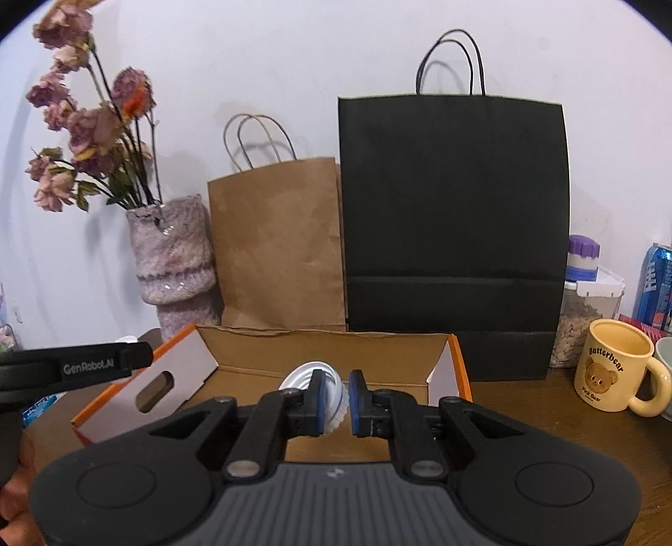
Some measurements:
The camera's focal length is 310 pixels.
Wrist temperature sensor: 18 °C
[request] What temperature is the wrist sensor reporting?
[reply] 18 °C
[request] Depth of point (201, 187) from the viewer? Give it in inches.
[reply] About 18.1 inches
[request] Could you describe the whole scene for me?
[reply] A dark gripper reaches toward an open cardboard box on a wooden table, with a white ridged object visible between its jaws. Behind the box stand a brown bag and a taller black bag against a pale wall. A textured vase of dusty pink flowers is on the left, and mugs, a clear container and a blue can are on the right.
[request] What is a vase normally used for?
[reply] A vase is normally used for holding and displaying flowers.
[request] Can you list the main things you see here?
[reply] Flowers in a vase, two bags, an open cardboard box, a white round item, mugs, a clear container, a blue can and a gripper.
